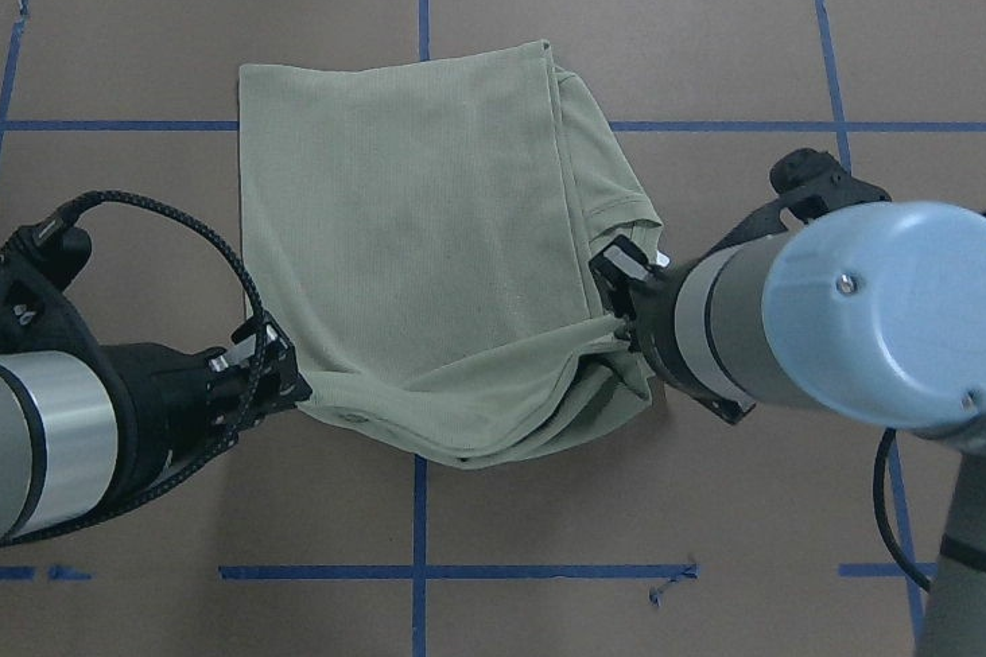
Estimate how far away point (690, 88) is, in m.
0.919
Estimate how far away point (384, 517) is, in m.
0.769
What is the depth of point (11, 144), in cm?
88.9
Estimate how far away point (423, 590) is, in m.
0.752
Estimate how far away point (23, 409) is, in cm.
35.8
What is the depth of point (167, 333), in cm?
82.4
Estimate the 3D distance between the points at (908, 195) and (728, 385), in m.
0.562
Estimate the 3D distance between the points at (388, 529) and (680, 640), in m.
0.245
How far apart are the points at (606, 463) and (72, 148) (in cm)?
56.8
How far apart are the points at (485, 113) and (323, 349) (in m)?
0.270
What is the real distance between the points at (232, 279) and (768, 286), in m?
0.589
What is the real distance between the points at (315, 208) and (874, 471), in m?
0.533
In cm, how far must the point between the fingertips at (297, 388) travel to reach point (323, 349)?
21.9
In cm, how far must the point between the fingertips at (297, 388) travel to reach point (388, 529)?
23.8
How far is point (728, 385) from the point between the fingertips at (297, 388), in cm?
27.4
